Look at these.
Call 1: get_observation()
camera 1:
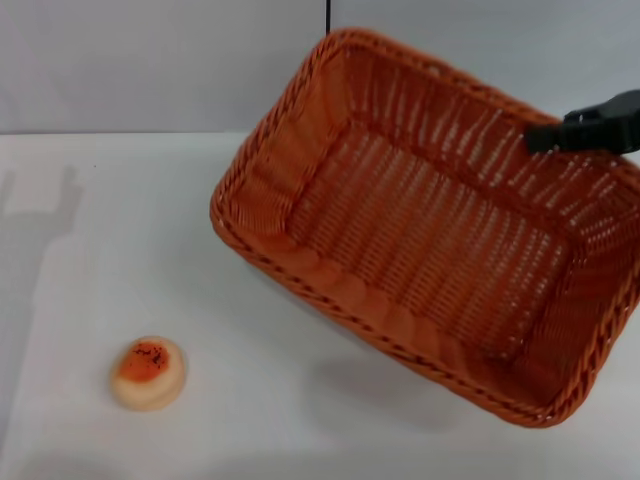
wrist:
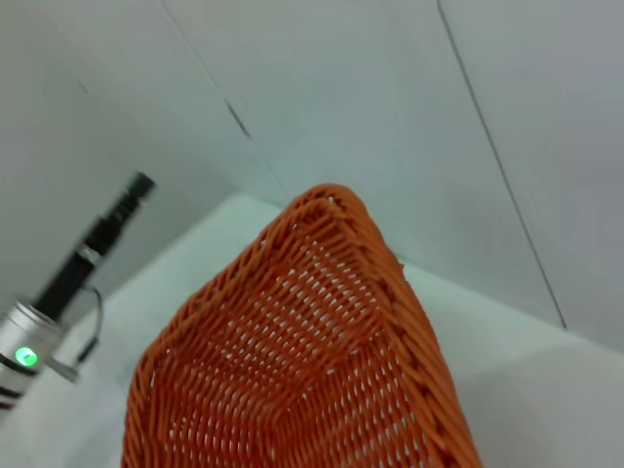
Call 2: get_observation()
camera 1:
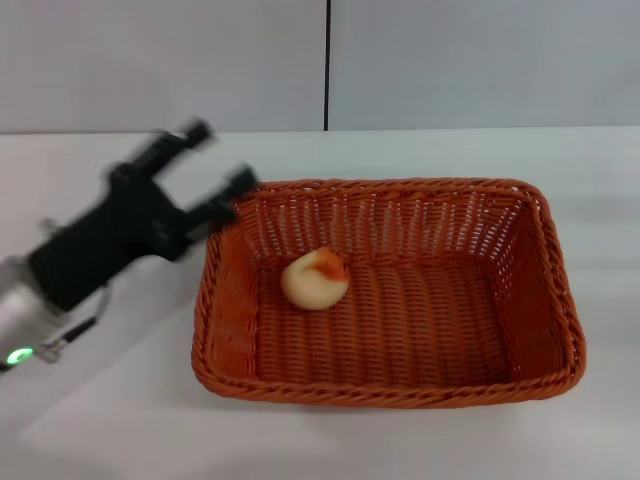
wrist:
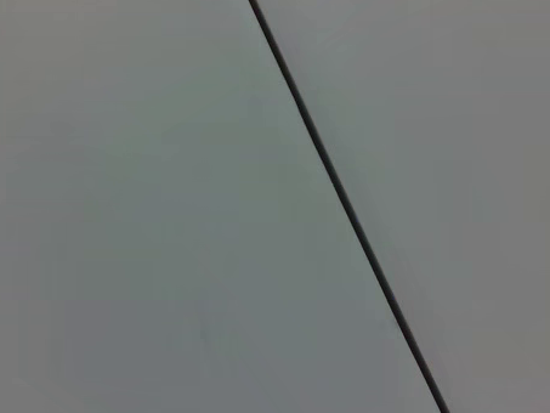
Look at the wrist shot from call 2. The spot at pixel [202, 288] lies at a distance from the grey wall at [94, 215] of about 2 inches.
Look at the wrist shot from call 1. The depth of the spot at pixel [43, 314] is 17 inches.
